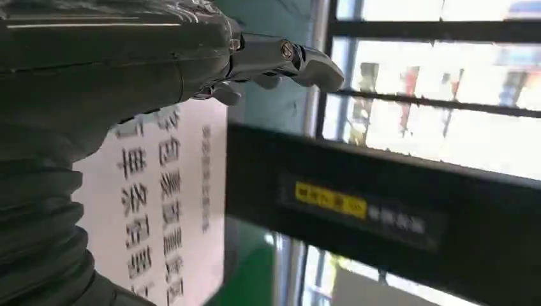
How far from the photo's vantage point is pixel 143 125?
0.277m

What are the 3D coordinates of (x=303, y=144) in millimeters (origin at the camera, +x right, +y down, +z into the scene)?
(37, -13, 347)

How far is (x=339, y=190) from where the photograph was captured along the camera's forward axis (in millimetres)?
336

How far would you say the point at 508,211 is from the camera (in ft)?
0.850

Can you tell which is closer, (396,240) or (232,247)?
(396,240)

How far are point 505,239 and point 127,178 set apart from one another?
37.7 centimetres

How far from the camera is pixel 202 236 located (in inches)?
15.61

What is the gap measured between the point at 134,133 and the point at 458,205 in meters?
0.335

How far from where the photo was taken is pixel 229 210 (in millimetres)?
430

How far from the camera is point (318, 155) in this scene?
340 mm

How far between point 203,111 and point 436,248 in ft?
1.047

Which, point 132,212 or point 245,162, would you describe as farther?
point 245,162

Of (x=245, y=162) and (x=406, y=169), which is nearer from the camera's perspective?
(x=406, y=169)

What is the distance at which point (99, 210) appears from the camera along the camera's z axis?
246 mm

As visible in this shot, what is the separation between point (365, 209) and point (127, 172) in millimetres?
264

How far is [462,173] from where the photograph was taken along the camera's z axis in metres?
0.271

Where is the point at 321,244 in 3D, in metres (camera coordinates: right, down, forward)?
(0.062, 0.121, 0.366)

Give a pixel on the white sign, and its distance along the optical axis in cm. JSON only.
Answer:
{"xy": [165, 204], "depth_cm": 32.3}
